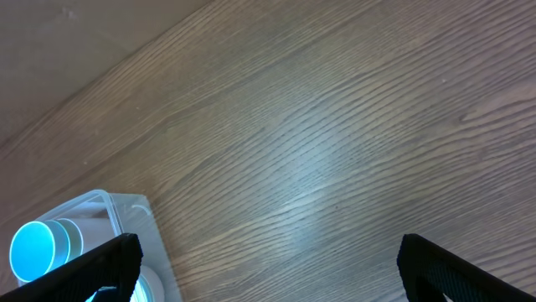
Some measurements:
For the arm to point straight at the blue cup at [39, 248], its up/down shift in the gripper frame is 20.0 cm down.
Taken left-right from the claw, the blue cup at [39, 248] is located 30.5 cm to the left.
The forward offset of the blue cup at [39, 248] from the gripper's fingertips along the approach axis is 20.0 cm.
